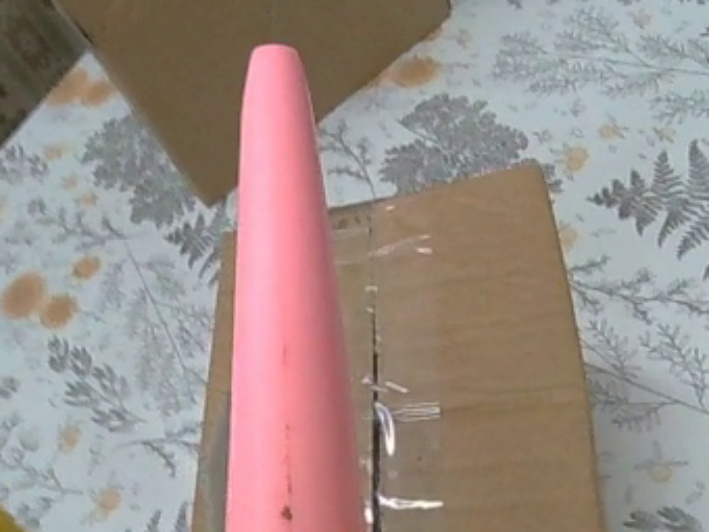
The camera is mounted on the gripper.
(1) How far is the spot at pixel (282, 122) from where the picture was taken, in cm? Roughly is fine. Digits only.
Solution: 10
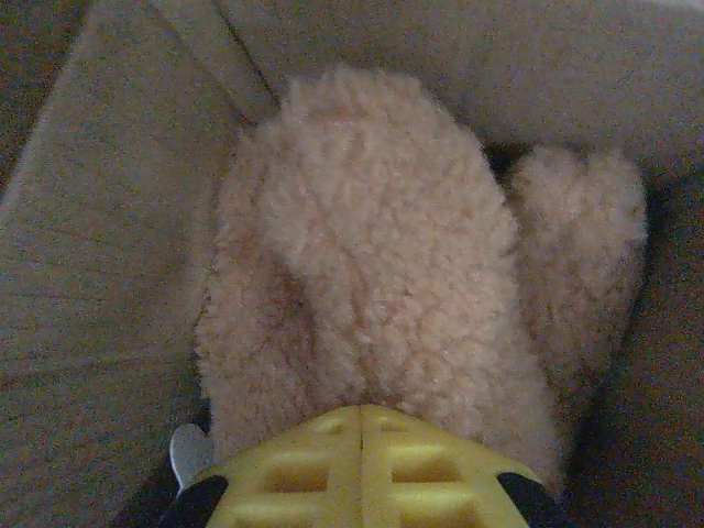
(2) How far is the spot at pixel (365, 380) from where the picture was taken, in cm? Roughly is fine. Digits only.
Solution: 9
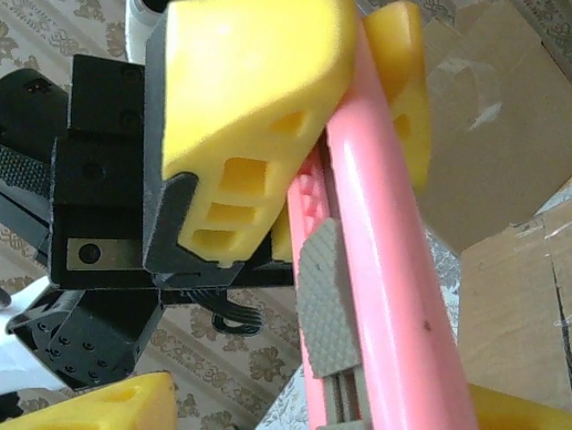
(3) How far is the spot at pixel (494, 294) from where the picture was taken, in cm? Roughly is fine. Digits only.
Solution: 28
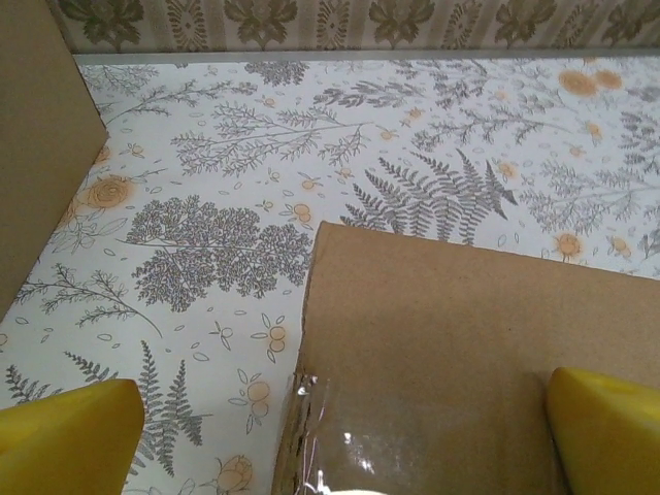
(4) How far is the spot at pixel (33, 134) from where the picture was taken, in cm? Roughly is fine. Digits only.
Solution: 23
